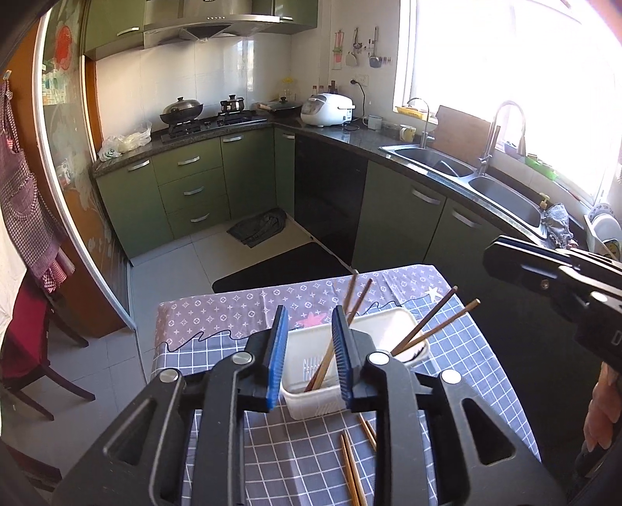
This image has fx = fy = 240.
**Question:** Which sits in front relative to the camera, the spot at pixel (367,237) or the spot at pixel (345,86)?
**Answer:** the spot at pixel (367,237)

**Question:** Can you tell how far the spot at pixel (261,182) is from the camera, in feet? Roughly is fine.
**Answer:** 6 ft

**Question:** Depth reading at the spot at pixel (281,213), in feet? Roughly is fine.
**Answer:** 7 ft

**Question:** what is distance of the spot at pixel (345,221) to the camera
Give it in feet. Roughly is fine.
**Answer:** 4 ft

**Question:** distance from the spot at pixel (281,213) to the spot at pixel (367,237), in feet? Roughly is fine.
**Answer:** 3 ft

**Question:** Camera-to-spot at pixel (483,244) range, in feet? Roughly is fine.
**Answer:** 2 ft

